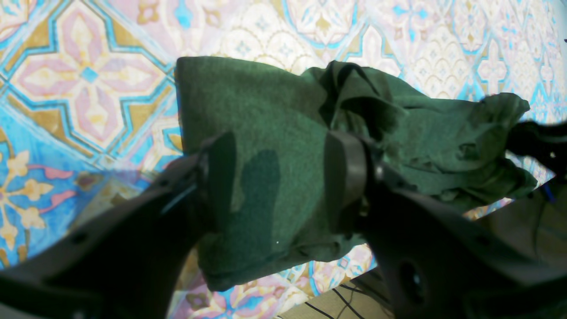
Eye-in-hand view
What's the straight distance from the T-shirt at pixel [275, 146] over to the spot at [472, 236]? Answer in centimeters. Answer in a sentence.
The direct distance between the T-shirt at pixel [275, 146] and the spot at [472, 236] works out to 13.5 cm.
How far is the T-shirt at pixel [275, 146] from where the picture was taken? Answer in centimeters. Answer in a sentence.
Along the camera's viewing axis, the T-shirt at pixel [275, 146] is 17.8 cm out.
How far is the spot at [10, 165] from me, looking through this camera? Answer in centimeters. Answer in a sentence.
The spot at [10, 165] has a depth from the camera of 13.9 cm.
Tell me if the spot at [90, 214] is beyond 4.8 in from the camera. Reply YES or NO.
YES
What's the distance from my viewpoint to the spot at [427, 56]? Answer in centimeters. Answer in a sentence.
Seen from the camera, the spot at [427, 56] lies at a depth of 29.6 cm.
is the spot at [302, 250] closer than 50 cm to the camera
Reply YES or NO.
YES
